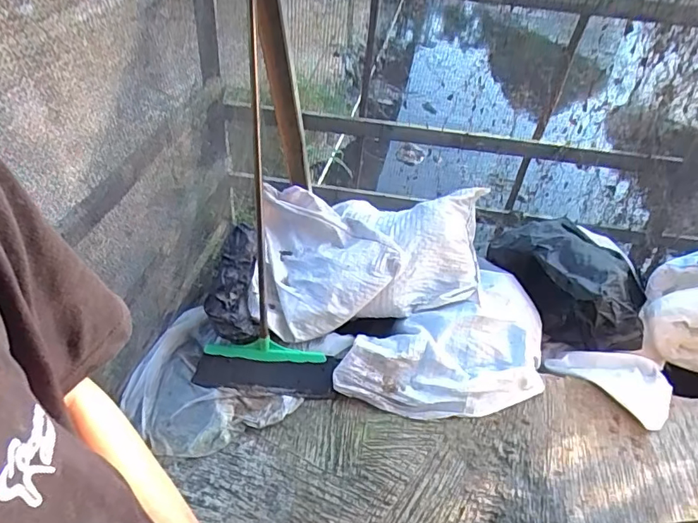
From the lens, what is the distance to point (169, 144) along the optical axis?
0.982 metres

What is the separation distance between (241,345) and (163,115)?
28.25 inches

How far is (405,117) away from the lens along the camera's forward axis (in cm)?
218.5

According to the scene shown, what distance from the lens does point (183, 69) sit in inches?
37.92

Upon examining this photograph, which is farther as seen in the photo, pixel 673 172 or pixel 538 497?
pixel 673 172

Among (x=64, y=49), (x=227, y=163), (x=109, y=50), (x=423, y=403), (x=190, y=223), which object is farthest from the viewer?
(x=227, y=163)

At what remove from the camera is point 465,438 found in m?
1.317

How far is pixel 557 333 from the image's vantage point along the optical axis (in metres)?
1.650

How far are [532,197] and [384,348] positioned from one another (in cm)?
123.9

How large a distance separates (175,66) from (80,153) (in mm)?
317

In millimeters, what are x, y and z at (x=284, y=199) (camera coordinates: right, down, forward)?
(-206, -200, 1587)

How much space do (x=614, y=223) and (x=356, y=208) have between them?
1301 millimetres

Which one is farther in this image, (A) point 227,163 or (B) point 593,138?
(A) point 227,163

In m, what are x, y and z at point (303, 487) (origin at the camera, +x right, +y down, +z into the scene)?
(-0.115, 0.576, 1.258)

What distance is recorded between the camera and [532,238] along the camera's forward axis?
1.663 metres

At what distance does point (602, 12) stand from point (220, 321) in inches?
58.51

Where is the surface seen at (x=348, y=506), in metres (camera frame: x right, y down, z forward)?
(-0.002, 0.610, 1.229)

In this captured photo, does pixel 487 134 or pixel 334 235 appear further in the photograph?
pixel 487 134

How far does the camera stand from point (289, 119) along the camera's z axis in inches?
63.61

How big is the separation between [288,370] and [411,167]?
128.1 cm

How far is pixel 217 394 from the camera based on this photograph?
54.17 inches

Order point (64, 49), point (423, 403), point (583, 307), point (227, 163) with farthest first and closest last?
point (227, 163), point (583, 307), point (423, 403), point (64, 49)

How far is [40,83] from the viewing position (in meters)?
0.618
